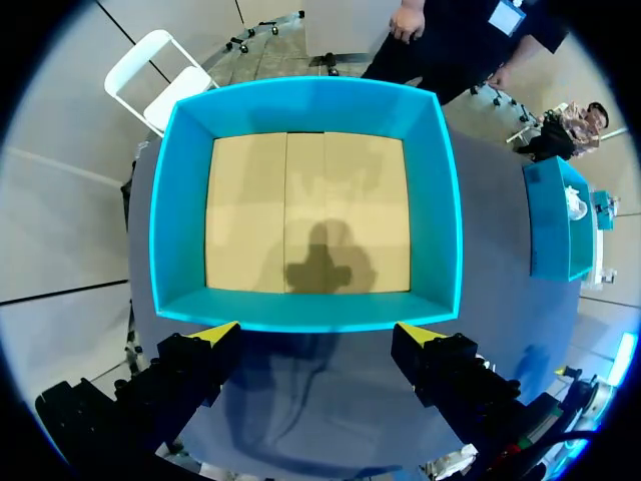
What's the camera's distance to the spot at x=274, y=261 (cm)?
33.9 centimetres.
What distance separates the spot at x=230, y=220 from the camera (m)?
0.338 metres.
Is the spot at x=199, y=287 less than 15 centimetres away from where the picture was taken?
No.
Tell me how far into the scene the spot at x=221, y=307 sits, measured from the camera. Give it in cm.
24.3 centimetres.
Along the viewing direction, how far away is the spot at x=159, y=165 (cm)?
20.2 centimetres.
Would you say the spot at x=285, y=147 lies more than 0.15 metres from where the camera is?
Yes.
